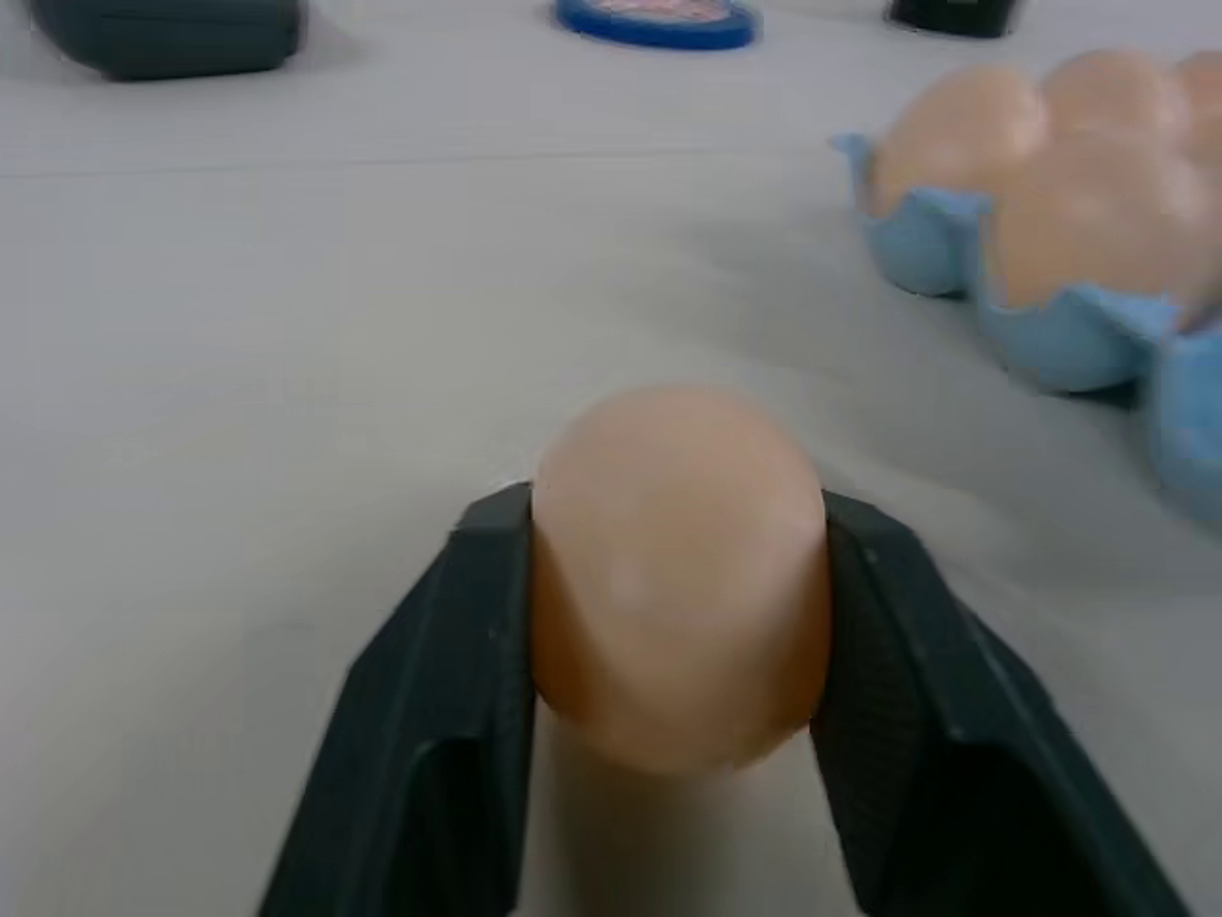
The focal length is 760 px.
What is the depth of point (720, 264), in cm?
20.5
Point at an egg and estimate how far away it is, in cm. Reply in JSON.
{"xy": [678, 575], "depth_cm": 7.6}
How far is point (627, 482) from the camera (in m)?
0.08
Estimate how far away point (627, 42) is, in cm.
42.4
